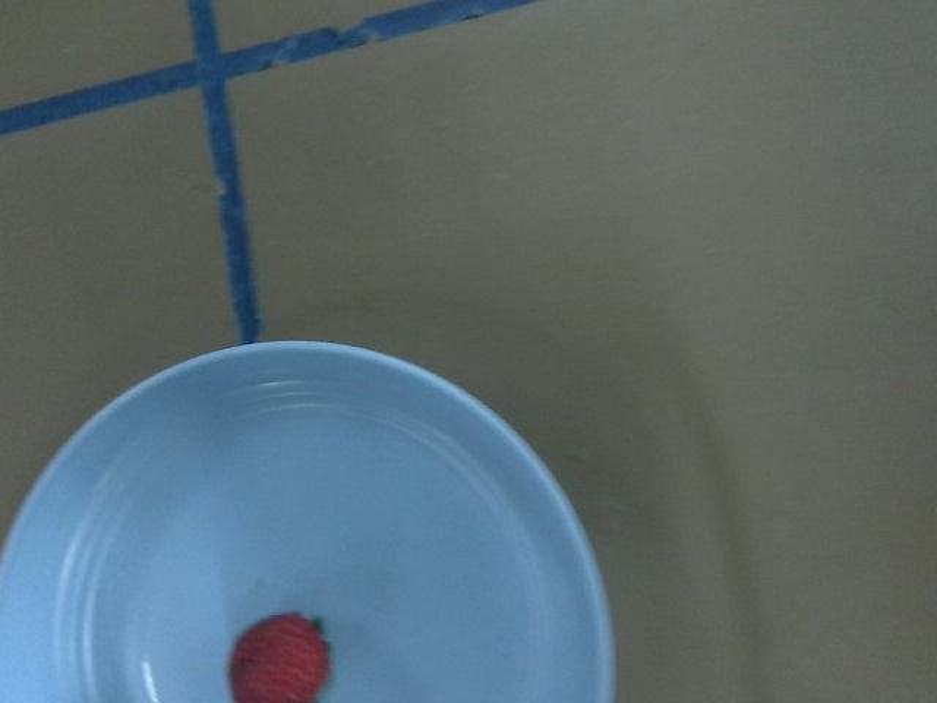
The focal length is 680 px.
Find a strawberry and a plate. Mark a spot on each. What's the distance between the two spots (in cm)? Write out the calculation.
Strawberry: pixel (281, 655), depth ≈ 23.0 cm
Plate: pixel (319, 479), depth ≈ 23.5 cm
Gap in the image plane ≈ 6.0 cm
Depth gap = 23.5 − 23.0 = 0.5 cm
Total distance = √(gap in the image plane² + depth gap²) = √(6.0² + 0.5²) = 6.0 cm
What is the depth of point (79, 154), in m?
0.257
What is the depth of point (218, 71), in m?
0.253
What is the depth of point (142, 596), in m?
0.238
